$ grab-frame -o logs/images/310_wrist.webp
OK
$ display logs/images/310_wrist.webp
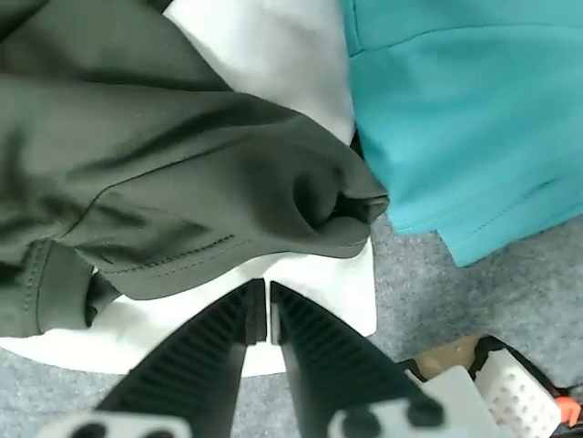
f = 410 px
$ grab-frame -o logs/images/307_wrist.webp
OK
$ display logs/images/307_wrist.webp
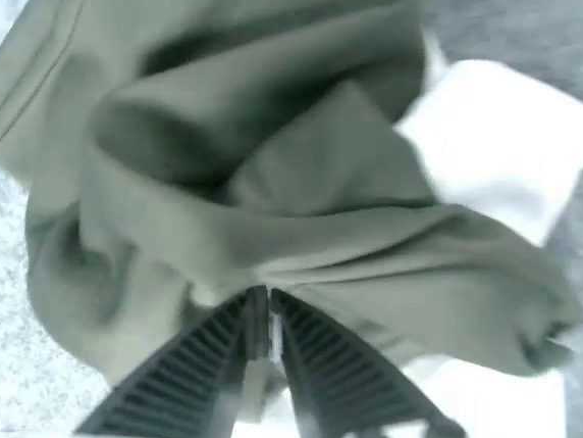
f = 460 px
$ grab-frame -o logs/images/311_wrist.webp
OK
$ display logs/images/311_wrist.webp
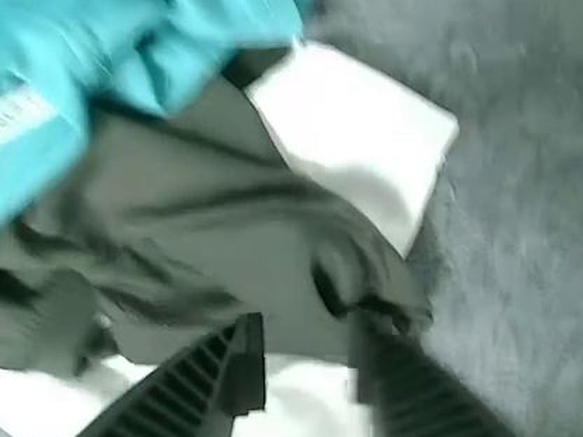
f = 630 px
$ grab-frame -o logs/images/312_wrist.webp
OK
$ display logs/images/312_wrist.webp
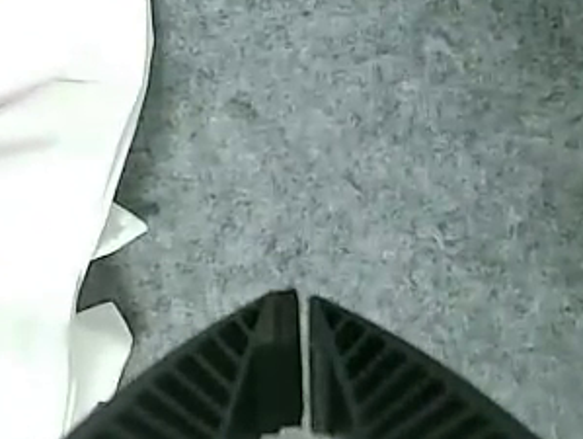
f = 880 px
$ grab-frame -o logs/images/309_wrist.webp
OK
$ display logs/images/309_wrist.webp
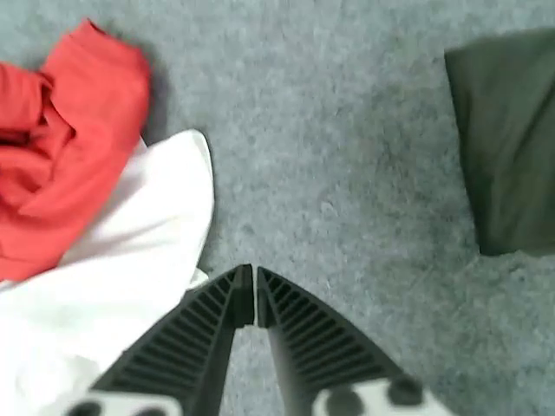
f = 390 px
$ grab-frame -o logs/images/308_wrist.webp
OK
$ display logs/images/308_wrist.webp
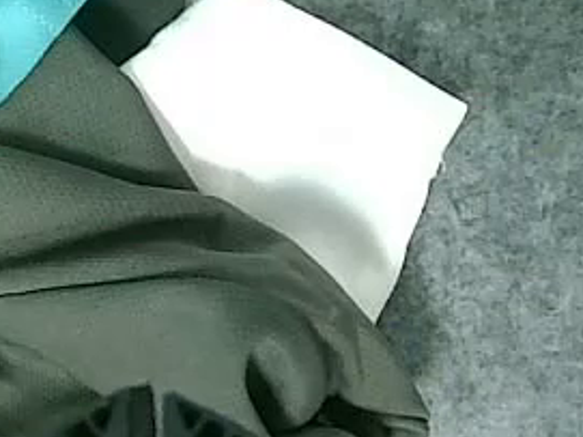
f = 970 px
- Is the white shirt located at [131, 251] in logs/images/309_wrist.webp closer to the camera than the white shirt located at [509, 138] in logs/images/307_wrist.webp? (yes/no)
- No.
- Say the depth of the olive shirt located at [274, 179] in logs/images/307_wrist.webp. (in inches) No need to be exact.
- Around 6 inches.
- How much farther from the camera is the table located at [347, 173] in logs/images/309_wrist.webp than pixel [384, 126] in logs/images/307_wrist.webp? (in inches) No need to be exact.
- 6 inches.
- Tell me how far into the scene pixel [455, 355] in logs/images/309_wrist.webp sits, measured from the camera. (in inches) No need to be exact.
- Around 11 inches.
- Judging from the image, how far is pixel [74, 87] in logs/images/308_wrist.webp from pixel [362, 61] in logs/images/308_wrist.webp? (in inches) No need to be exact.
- Around 3 inches.
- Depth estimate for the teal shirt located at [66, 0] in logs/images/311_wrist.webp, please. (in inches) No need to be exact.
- Around 8 inches.
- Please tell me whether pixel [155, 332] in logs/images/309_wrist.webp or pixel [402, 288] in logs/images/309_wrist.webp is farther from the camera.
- Pixel [402, 288] in logs/images/309_wrist.webp.
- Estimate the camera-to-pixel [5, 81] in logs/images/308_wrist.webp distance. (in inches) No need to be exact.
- Around 8 inches.
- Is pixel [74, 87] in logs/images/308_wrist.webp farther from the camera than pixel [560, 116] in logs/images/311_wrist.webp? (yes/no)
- No.
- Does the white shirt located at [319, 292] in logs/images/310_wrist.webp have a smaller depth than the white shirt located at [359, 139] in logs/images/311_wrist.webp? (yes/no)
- Yes.
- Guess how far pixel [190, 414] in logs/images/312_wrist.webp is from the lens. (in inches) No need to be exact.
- Around 4 inches.
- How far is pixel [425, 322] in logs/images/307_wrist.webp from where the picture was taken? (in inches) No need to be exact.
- Around 6 inches.
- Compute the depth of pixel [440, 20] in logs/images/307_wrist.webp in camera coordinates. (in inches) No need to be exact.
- Around 7 inches.
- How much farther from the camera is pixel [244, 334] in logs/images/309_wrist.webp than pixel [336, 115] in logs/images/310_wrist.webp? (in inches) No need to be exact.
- 4 inches.
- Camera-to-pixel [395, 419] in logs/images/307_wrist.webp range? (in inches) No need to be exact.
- Around 3 inches.
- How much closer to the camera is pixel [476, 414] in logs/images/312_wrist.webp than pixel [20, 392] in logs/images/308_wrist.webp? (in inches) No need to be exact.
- 5 inches.
